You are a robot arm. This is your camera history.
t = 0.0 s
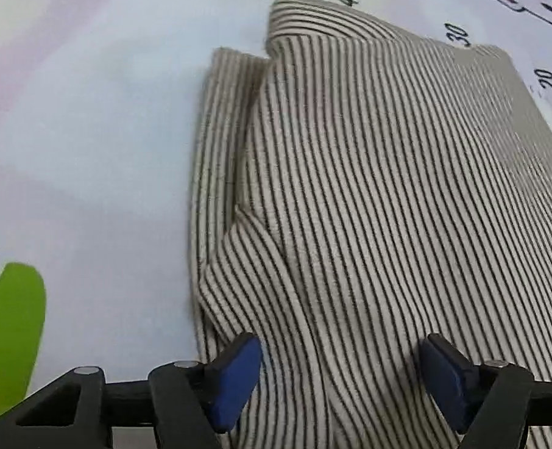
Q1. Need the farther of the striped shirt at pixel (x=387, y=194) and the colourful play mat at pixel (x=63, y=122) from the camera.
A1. The colourful play mat

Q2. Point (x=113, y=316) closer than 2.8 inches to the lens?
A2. No

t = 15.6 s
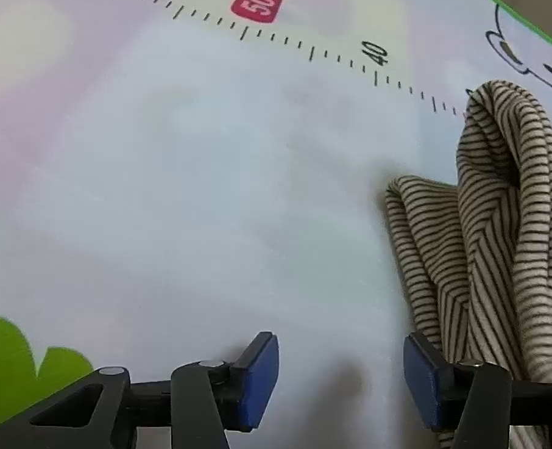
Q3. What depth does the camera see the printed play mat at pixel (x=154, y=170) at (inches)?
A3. 8.3 inches

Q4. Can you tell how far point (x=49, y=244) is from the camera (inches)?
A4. 6.8 inches

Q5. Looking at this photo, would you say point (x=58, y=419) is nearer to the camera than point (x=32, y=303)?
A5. Yes

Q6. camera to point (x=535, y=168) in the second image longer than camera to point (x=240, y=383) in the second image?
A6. Yes

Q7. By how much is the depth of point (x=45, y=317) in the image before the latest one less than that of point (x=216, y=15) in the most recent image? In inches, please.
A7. 5.6 inches

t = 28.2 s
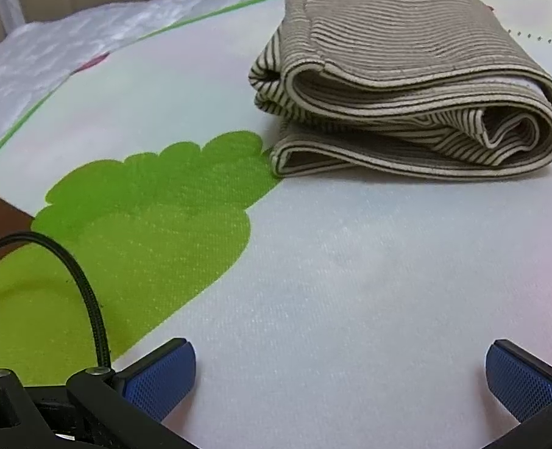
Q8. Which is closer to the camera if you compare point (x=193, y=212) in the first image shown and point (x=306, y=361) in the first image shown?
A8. Point (x=306, y=361) in the first image shown

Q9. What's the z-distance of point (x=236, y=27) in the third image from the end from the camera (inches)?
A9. 11.1 inches

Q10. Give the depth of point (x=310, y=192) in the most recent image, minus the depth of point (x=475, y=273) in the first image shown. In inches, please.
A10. 3.6 inches

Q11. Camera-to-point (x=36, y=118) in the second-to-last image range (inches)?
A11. 7.9 inches

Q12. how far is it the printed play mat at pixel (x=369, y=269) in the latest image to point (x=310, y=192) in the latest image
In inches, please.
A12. 2.4 inches

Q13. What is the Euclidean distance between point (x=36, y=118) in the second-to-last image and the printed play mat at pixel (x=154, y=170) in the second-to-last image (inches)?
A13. 2.7 inches

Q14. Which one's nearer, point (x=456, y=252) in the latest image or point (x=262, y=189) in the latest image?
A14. Point (x=456, y=252) in the latest image

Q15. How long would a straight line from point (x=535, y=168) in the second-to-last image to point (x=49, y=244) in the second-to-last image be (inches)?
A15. 7.6 inches

